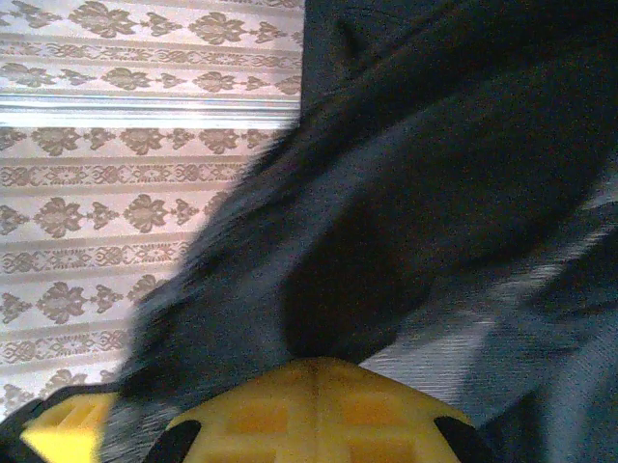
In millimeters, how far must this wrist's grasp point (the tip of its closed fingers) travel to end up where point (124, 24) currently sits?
526

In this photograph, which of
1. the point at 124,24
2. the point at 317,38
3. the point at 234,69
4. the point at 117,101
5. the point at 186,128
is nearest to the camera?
the point at 317,38

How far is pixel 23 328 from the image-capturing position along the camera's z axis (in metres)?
0.594

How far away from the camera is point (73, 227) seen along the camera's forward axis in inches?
24.71

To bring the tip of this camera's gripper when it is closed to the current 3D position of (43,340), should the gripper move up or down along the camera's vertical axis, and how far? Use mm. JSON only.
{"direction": "down", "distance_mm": 141}

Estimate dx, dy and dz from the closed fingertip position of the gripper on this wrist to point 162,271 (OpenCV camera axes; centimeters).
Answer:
(-26.2, 3.5, 56.5)

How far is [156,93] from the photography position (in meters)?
0.640

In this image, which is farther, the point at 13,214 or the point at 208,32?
the point at 13,214

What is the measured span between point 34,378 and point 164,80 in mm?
518

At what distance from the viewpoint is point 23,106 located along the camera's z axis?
601 millimetres

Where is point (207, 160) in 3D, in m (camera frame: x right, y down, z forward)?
(-0.194, -0.131, 0.698)

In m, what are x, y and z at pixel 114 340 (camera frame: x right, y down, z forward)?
(-0.331, 0.183, 0.627)

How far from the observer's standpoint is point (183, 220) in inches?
26.64

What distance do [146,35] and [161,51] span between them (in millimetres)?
39

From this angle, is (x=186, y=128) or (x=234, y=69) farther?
(x=186, y=128)

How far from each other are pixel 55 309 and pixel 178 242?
0.219 meters

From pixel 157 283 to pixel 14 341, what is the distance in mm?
229

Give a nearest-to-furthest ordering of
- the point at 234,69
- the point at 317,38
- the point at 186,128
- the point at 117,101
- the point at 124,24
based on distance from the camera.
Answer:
the point at 317,38, the point at 124,24, the point at 234,69, the point at 117,101, the point at 186,128

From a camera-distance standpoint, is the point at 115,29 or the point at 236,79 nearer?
the point at 115,29

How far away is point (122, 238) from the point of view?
0.646m

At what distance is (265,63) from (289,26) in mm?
95

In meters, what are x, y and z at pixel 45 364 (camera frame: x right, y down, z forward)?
(-0.426, 0.213, 0.597)

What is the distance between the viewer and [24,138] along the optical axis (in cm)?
62.1

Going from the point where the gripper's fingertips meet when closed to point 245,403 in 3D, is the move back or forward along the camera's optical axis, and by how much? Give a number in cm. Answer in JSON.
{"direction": "back", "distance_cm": 2.2}

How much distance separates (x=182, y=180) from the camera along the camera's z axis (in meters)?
0.683

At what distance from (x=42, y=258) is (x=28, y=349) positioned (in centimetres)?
14.4

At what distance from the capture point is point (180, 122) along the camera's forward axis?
68.1 cm
